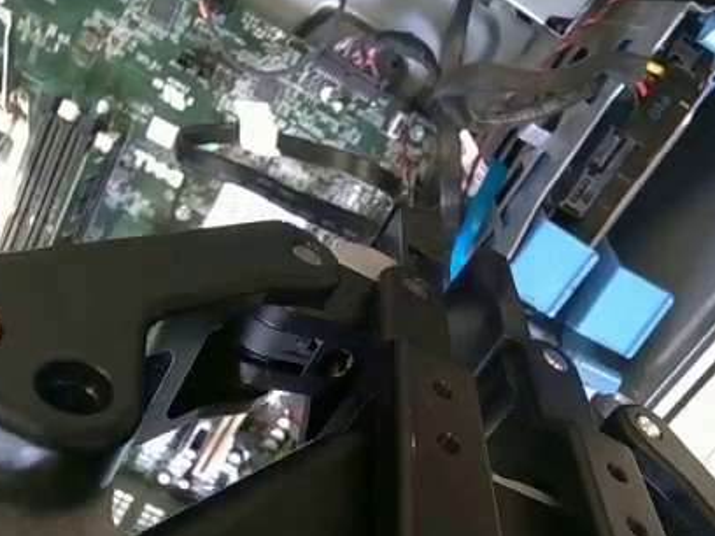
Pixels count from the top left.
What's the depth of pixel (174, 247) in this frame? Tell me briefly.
About 98 mm from the camera.

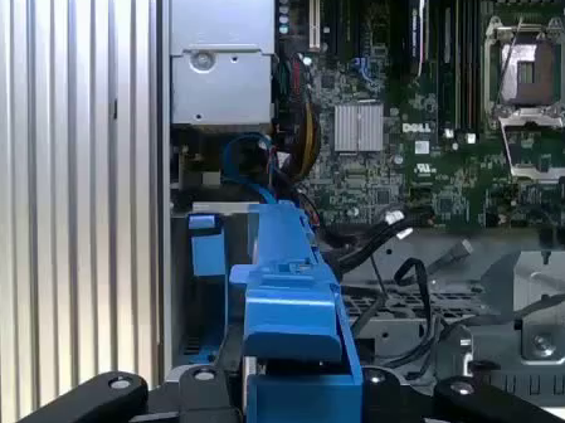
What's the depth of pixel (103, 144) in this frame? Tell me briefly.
About 470 mm from the camera.

